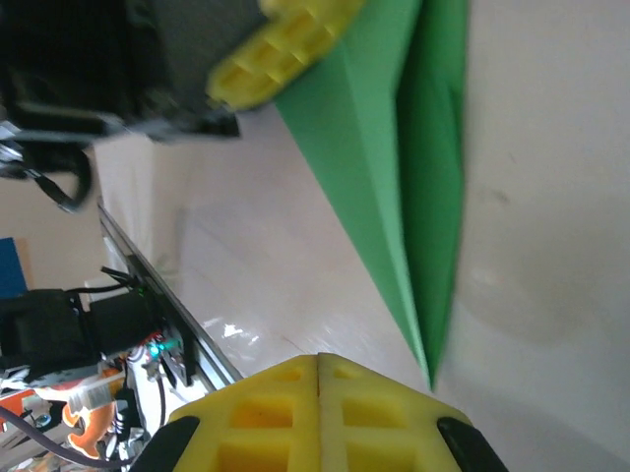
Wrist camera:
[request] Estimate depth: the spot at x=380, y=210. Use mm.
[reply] 134 mm
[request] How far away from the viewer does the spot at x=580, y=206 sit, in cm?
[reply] 8.5 cm
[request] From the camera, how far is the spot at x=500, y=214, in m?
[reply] 0.100 m
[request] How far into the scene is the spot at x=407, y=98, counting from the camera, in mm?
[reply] 115 mm
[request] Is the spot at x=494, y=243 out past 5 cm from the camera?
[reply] Yep
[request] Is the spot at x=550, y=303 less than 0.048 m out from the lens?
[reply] Nope
